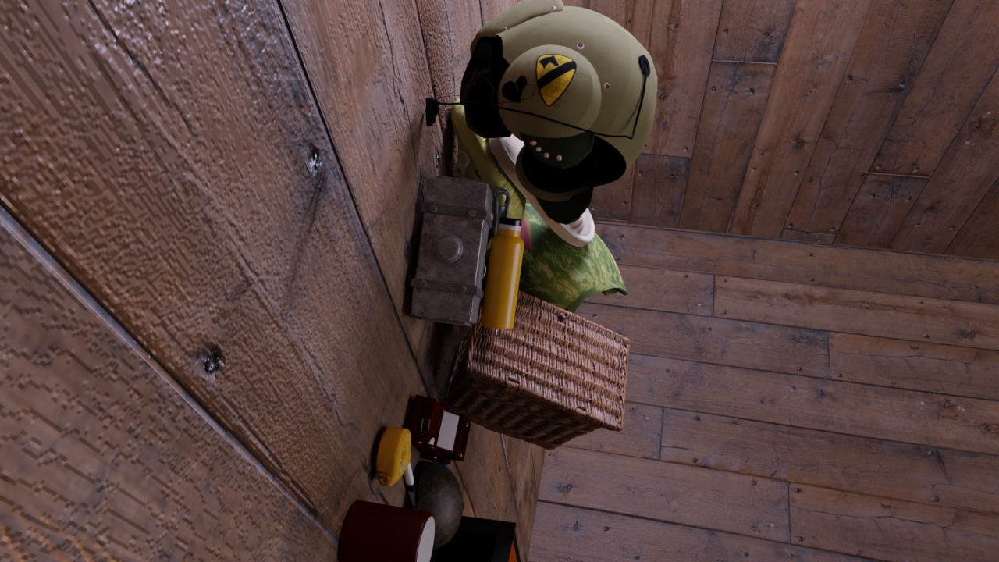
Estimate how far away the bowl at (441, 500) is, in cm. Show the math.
Endpoints: (419, 461), (453, 538)
True size ~ 11.8 cm
Size in the image = sqrt((453 - 419)**2 + (538 - 461)**2) = 84 px
Focal length ~ 720 px
Depth = focal length * true size / size in the image = 720 * 11.8 / 84 = 101.1 cm
